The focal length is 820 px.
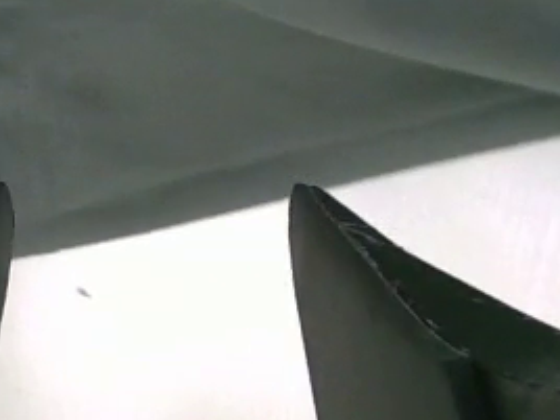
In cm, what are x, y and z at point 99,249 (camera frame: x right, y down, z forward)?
(-6.3, 1.4, 28.2)

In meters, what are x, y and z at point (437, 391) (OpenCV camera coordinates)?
(0.013, 0.015, 0.072)

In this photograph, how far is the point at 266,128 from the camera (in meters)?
0.273

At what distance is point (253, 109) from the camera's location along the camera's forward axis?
0.876ft

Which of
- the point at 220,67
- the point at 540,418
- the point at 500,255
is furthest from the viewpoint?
the point at 500,255

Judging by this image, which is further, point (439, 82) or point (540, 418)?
point (439, 82)

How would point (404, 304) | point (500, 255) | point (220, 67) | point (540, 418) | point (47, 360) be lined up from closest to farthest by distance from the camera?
point (540, 418), point (404, 304), point (220, 67), point (47, 360), point (500, 255)

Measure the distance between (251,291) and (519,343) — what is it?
239mm

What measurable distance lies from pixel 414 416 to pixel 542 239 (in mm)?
302

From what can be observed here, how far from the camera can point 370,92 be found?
0.279 meters

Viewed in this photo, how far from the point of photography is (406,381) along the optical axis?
81 mm

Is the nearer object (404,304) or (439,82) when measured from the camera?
(404,304)

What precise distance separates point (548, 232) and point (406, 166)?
0.299 feet

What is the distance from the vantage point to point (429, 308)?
94 millimetres

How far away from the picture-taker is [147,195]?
270 millimetres

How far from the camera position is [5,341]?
29.1 cm

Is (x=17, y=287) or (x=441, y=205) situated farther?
(x=441, y=205)

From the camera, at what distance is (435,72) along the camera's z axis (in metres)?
0.283

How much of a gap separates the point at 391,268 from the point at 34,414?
9.76 inches

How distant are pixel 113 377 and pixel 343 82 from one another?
14.4 centimetres

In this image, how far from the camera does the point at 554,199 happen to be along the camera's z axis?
352 millimetres

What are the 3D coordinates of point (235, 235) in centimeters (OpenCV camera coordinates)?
(-1.7, 0.9, 30.1)

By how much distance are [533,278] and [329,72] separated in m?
0.159
